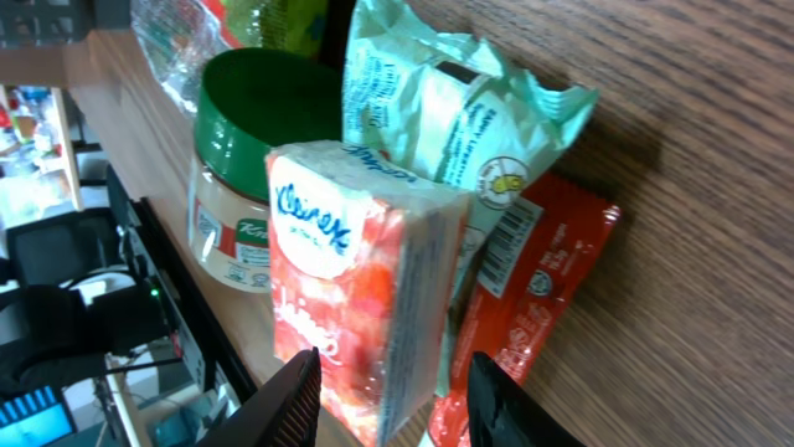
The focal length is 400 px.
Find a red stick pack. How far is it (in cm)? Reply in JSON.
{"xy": [552, 230], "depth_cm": 11.8}
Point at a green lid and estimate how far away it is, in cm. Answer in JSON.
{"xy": [271, 93], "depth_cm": 14.1}
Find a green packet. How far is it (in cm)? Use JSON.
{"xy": [455, 112], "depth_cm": 9.8}
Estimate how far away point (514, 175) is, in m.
0.095
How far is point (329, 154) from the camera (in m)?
0.108
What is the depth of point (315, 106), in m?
0.146
